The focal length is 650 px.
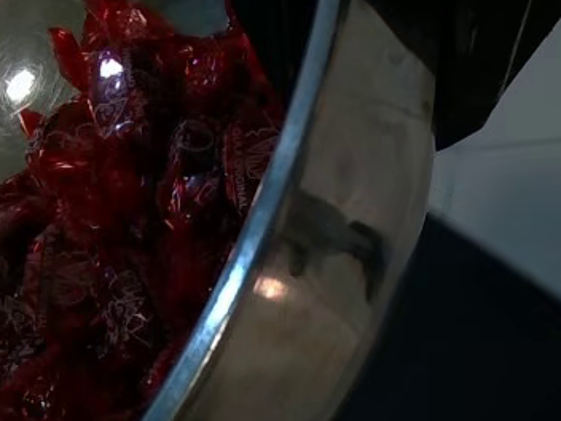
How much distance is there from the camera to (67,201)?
5.84 inches

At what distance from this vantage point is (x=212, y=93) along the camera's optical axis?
5.61 inches

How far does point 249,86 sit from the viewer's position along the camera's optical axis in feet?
0.468

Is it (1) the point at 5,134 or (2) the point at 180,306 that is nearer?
(2) the point at 180,306

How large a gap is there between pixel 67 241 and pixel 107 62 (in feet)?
0.142

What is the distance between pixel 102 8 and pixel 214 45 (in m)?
0.036

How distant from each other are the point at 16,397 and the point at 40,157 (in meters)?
0.057

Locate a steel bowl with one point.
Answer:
[297,310]

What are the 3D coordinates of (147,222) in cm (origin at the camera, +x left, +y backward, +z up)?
(2.9, -14.3, -0.3)

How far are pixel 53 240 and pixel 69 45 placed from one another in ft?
0.177

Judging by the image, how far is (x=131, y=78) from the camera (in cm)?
15.0

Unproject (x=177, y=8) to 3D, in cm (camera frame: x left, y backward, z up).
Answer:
(2.7, -17.6, 5.4)

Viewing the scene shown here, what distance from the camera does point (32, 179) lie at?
167mm

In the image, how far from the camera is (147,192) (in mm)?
142

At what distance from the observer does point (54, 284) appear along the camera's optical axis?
0.487ft

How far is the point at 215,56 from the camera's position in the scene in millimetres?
147
